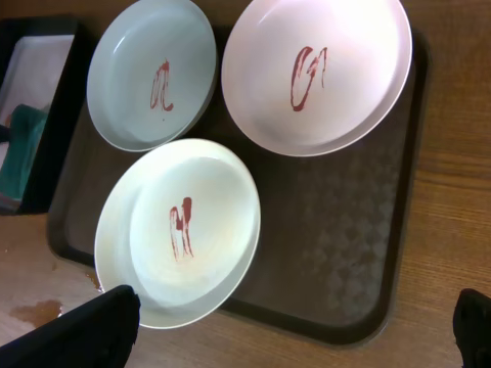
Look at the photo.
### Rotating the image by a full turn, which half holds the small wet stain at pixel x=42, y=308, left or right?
left

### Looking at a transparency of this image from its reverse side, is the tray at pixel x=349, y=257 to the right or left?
left

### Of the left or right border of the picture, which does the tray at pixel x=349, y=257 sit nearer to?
right

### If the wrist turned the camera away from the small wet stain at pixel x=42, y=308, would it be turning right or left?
right

